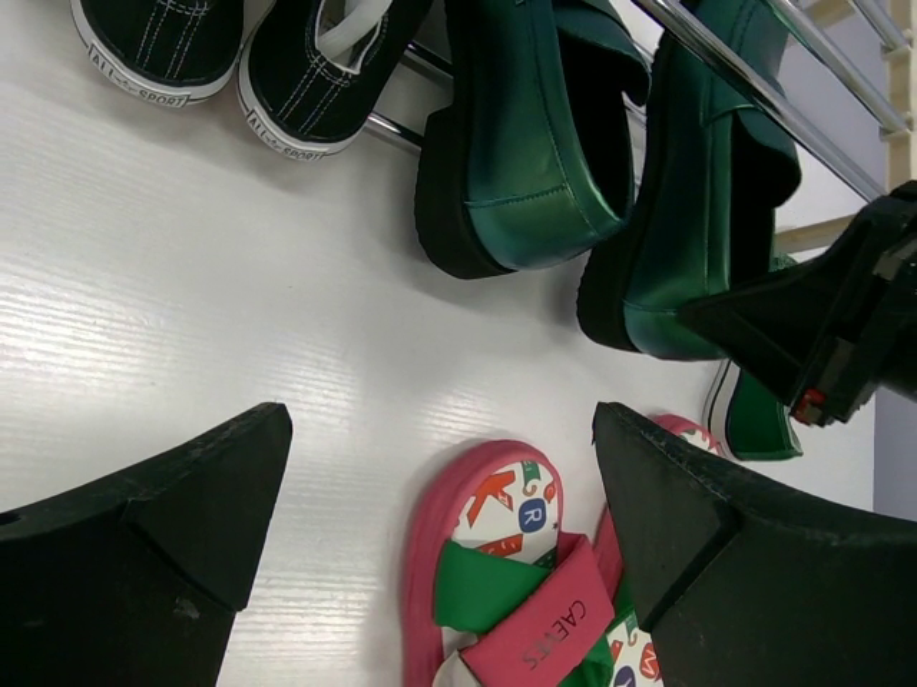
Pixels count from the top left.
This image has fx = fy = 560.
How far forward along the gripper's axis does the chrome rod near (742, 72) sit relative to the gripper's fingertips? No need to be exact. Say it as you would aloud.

Six inches

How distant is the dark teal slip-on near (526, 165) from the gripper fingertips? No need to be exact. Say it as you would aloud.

Seven inches

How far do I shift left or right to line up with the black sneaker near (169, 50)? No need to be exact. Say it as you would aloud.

Left four inches

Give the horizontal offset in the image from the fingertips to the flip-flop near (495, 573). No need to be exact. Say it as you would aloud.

Right one inch

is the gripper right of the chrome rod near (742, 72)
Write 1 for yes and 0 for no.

0

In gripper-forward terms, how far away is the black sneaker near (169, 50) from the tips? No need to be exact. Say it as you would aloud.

Six inches

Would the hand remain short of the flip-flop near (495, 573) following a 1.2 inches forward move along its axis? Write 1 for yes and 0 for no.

0

